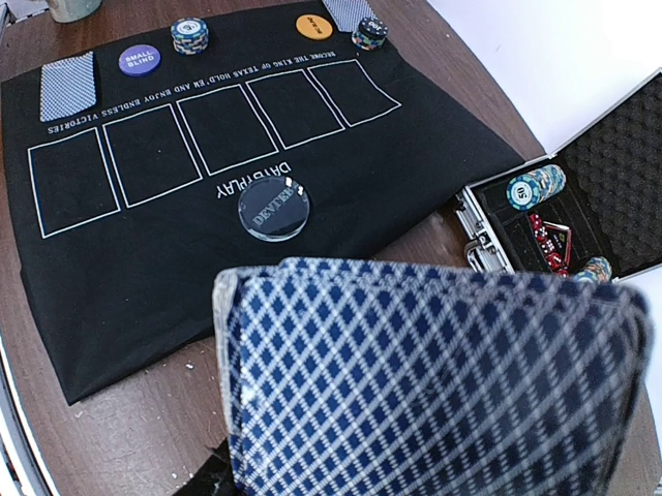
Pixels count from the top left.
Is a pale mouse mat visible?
no
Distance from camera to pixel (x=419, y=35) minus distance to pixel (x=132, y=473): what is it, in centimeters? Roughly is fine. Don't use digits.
twenty-eight centimetres
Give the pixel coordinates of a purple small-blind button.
(x=140, y=61)
